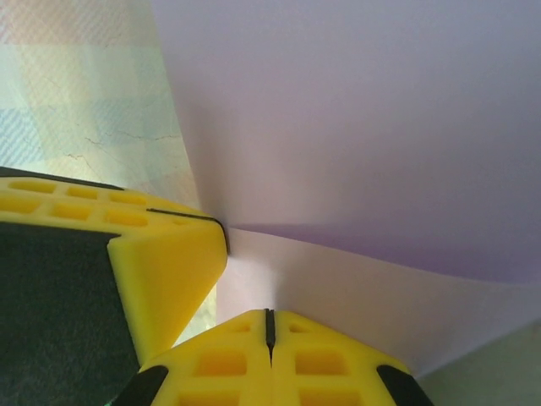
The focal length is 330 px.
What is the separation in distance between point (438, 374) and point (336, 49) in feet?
0.216

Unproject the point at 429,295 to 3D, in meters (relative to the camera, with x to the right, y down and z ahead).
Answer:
(0.031, 0.017, 0.062)

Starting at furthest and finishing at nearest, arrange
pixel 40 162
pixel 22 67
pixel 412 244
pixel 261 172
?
pixel 40 162
pixel 22 67
pixel 261 172
pixel 412 244

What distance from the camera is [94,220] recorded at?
0.253 feet

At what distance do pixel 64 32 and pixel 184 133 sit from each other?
0.307ft

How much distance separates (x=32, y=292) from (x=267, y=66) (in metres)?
0.066

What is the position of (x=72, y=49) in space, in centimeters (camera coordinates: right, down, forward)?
(-8.6, -6.8, 14.5)

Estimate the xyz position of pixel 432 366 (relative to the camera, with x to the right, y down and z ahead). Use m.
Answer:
(0.033, 0.032, 0.066)

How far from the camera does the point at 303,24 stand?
0.206ft

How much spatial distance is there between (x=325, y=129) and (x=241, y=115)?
0.082 feet

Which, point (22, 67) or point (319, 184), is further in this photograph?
point (22, 67)

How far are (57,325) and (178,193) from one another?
0.059 metres

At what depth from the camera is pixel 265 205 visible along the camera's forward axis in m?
0.087

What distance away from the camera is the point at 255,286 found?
0.101 metres

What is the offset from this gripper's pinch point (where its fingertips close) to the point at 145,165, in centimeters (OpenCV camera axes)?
(-4.8, -5.0, 3.5)

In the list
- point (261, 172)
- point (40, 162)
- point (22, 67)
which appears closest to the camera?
point (261, 172)

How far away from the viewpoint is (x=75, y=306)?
0.222 ft

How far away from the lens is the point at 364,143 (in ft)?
0.203

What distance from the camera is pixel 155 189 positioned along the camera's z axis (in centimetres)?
12.8

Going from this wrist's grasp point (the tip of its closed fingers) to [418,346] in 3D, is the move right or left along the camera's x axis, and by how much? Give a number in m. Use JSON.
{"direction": "right", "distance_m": 0.029}

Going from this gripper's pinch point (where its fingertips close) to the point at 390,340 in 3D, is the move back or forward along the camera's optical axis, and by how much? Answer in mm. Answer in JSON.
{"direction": "back", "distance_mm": 22}

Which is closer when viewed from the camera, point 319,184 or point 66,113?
point 319,184

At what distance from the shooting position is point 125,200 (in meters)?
0.102

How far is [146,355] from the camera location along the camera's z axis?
0.077 m

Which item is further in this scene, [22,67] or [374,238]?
[22,67]

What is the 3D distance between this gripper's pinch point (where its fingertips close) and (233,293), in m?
0.023

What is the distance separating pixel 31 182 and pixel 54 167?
162 millimetres
